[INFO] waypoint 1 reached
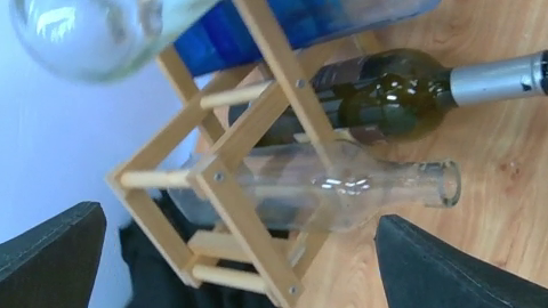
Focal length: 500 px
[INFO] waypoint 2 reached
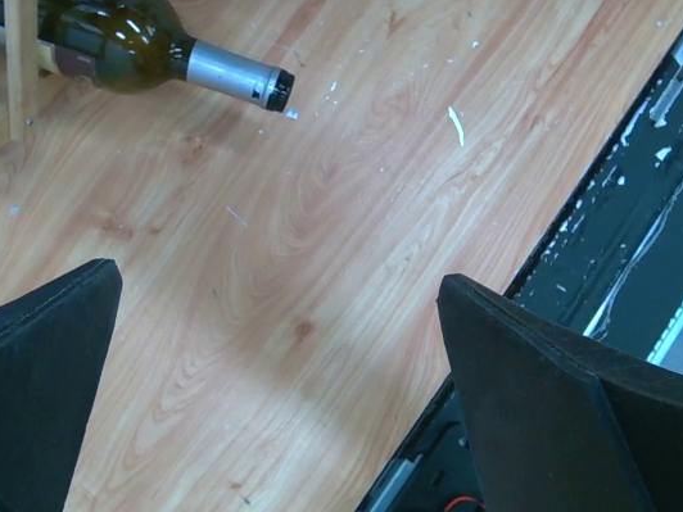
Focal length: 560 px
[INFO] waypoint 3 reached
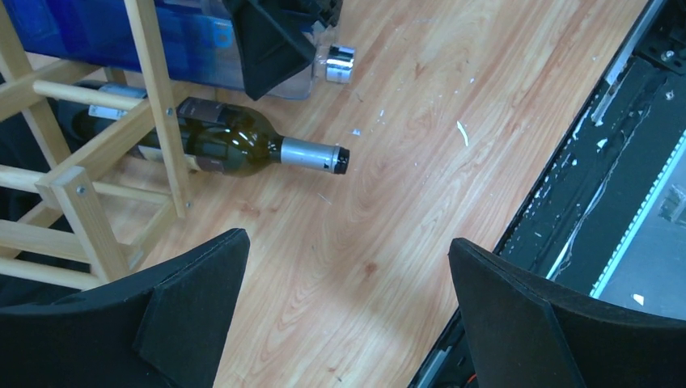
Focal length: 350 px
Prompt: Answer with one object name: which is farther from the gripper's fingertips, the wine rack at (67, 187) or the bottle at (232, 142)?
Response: bottle

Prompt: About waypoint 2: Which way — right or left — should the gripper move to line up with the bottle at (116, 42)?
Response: left

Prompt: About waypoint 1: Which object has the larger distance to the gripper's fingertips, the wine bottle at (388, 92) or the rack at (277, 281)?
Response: wine bottle

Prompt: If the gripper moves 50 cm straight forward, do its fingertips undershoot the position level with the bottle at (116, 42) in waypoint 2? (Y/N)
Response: N

